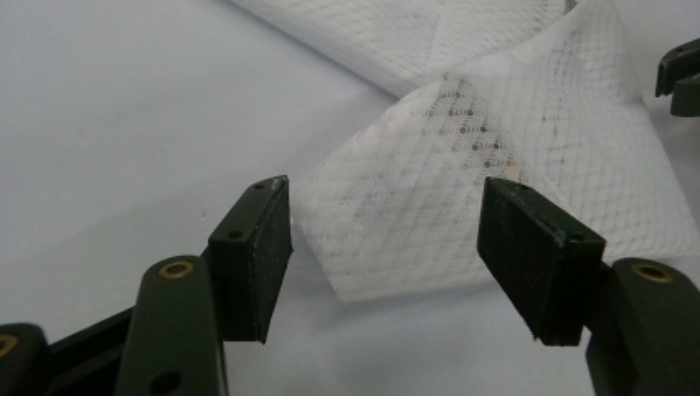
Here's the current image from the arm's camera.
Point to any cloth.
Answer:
(x=461, y=180)
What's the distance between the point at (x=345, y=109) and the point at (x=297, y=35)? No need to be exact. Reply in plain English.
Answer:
Estimated: 2 in.
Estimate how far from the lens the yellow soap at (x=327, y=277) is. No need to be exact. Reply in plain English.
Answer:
I don't see the yellow soap anywhere in the frame.
